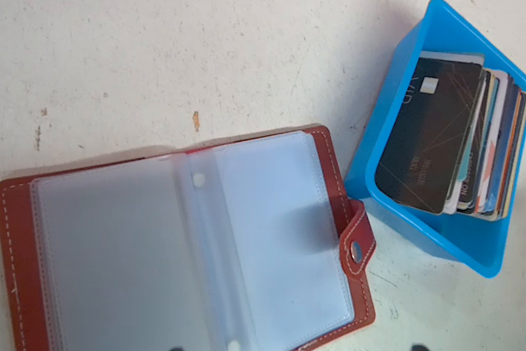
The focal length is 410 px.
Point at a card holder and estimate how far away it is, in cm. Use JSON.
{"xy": [207, 250], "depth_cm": 19.2}
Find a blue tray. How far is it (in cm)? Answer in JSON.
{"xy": [460, 238], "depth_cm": 22.5}
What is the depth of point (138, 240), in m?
0.181
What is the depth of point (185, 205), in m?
0.193
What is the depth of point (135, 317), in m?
0.173
